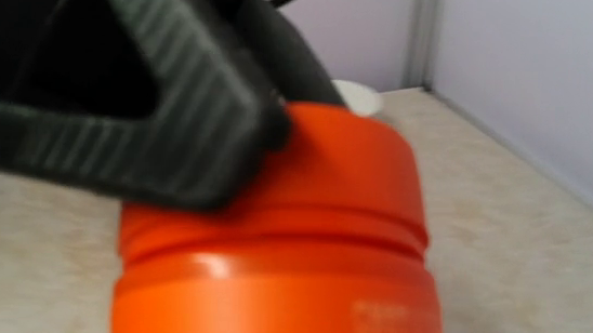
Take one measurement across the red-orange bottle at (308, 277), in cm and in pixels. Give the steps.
Actual span ≈ 4.2 cm
Opposite edges: (122, 277), (431, 277)
Apparent span = 431 - 122 = 309 px
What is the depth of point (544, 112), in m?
0.706
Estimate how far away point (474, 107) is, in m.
0.835
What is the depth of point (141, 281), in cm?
6.9
